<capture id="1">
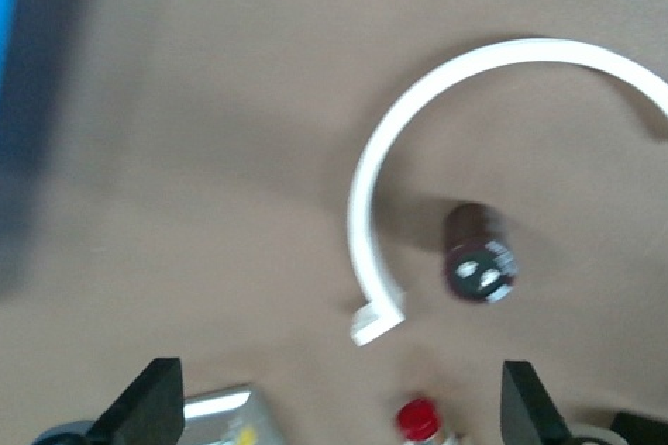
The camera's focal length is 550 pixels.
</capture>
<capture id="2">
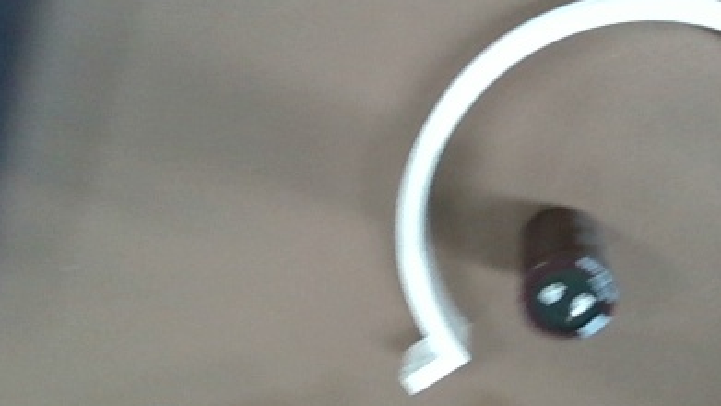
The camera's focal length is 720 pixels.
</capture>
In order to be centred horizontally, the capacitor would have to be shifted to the left.
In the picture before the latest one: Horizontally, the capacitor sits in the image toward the right.
